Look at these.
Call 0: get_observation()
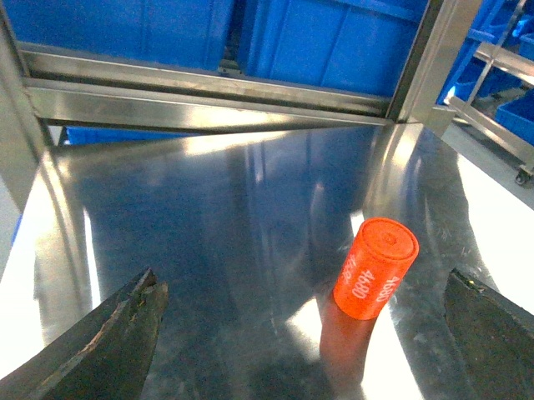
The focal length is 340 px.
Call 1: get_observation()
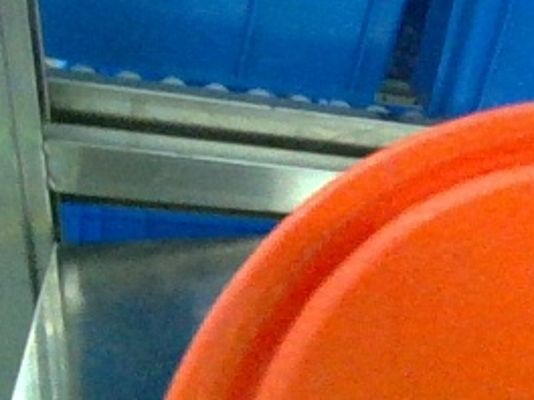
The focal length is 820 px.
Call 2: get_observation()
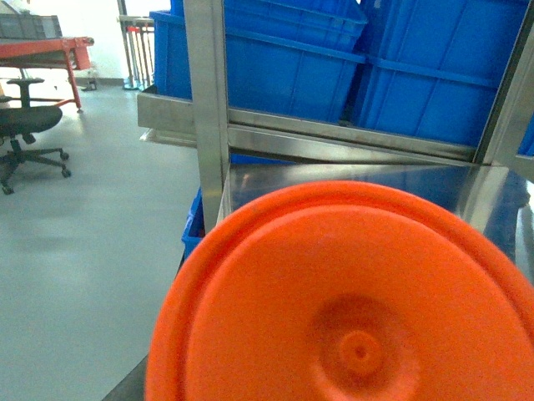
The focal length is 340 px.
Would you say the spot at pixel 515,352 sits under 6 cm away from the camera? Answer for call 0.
No
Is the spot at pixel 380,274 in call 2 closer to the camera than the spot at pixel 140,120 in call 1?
Yes
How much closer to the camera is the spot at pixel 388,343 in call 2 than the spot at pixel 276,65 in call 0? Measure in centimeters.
48.5
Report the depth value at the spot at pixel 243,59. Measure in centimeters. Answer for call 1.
71.8
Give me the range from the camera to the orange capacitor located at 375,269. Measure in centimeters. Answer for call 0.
25.4
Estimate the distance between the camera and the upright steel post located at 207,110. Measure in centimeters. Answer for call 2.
65.5
